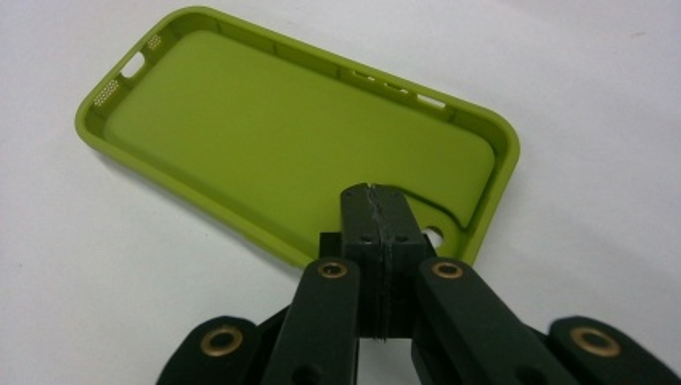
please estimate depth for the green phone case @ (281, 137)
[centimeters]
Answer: about 13.6 centimeters
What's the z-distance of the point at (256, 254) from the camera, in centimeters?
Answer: about 11.9 centimeters
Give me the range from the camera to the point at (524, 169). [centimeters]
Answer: about 12.2 centimeters
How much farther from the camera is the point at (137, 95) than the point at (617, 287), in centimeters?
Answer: about 5.0 centimeters
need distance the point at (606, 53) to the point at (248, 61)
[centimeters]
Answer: about 14.8 centimeters
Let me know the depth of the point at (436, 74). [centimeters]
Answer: about 14.1 centimeters
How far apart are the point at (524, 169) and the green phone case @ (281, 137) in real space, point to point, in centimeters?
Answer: about 8.9 centimeters
